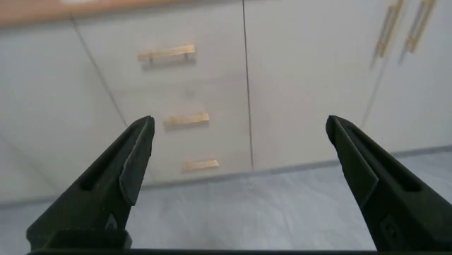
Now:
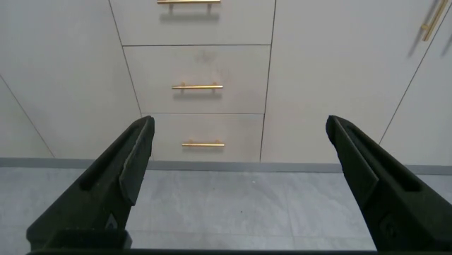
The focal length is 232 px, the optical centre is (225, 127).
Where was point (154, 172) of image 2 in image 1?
[156, 190]
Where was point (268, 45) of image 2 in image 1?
[244, 77]
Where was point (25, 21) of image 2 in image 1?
[16, 87]
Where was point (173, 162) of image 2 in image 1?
[173, 180]
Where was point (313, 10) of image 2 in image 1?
[281, 43]
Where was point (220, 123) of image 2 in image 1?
[211, 143]
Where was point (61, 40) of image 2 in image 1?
[52, 98]
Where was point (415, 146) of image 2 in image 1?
[388, 135]
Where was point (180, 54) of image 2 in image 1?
[165, 95]
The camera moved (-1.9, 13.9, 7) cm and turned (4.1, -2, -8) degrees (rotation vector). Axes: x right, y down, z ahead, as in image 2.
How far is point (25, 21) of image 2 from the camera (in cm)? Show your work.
Match in image 1: (16, 87)
Lens distortion: small
Without the rotation = (16, 87) rotated by (-4.1, 2, 8) degrees = (39, 78)
Shift in y = 78 - 21 = 57 px
Pixels from centre = 78 - 127 = -49 px
Depth = (focal length · move down - pixels from centre · move ahead) / shift = (232 · 13.9 - (-49) · 7) / 57 = (3224.8 - (-343)) / 57 = 3567.8 / 57 = 62.6 cm
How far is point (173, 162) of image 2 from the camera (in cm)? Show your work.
Match in image 1: (173, 180)
Lens distortion: small
Without the rotation = (173, 180) rotated by (-4.1, 2, 8) degrees = (172, 190)
Shift in y = 190 - 162 = 28 px
Pixels from centre = 190 - 127 = 63 px
Depth = (focal length · move down - pixels from centre · move ahead) / shift = (232 · 13.9 - 63 · 7) / 28 = (3224.8 - 441) / 28 = 2783.8 / 28 = 99.4 cm
